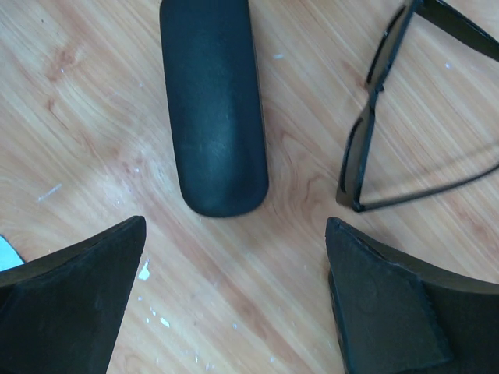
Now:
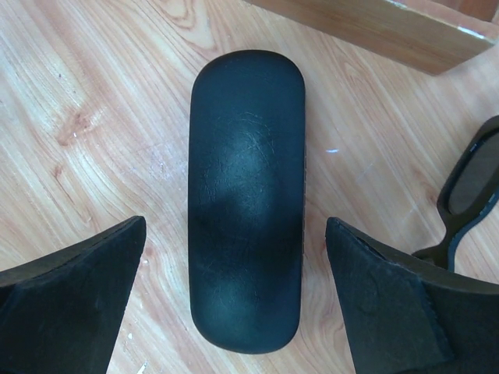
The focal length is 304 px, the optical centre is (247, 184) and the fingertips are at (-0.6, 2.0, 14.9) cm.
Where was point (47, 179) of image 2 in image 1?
[42, 112]
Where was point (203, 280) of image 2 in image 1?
[189, 158]
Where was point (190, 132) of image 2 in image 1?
[163, 55]
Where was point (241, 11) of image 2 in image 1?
out of view
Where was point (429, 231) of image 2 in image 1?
[358, 105]
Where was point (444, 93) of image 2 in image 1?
[357, 0]
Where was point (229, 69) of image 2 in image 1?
out of view
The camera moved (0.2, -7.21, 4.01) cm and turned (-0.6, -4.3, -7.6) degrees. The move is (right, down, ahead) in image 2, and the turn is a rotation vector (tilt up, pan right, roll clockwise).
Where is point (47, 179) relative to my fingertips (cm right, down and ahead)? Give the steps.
In image 1: (42, 112)
Lens distortion: small
Corrected for the turn = (42, 112) rotated by (0.6, 4.3, 7.6) degrees = (84, 88)
Disparity in y = 88 - 179 = -91 px
Pixels from centre = 88 - 184 = -96 px
Depth = (focal length * move down - pixels from centre * move ahead) / disparity = (304 * (-7.21) - (-96) * 4.01) / (-91) = (-2191.84 - (-384.96)) / (-91) = -1806.88 / (-91) = 19.9 cm
Right of the camera = (x - centre x) * depth / focal length = (47 - 247) * 19.9 / 304 = -13.1 cm
Down from the camera = (y - centre y) * depth / focal length = (179 - 184) * 19.9 / 304 = -0.3 cm
Offset = (right, down, depth) - fingertips = (-13.1, -0.3, 19.9) - (-0.6, 2.0, 14.9) = (-12.5, -2.3, 5.0) cm
Between the fingers? no
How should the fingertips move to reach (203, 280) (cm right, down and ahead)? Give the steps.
In image 1: (189, 158)
Lens distortion: small
Corrected for the turn = (189, 158) rotated by (0.6, 4.3, 7.6) degrees = (216, 149)
Disparity in y = 149 - 280 = -131 px
Pixels from centre = 149 - 184 = -35 px
Depth = (focal length * move down - pixels from centre * move ahead) / disparity = (304 * (-7.21) - (-35) * 4.01) / (-131) = (-2191.84 - (-140.35)) / (-131) = -2051.49 / (-131) = 15.7 cm
Right of the camera = (x - centre x) * depth / focal length = (203 - 247) * 15.7 / 304 = -2.3 cm
Down from the camera = (y - centre y) * depth / focal length = (280 - 184) * 15.7 / 304 = 5.0 cm
Offset = (right, down, depth) - fingertips = (-2.3, 5.0, 15.7) - (-0.6, 2.0, 14.9) = (-1.7, 3.0, 0.8) cm
Between the fingers? no
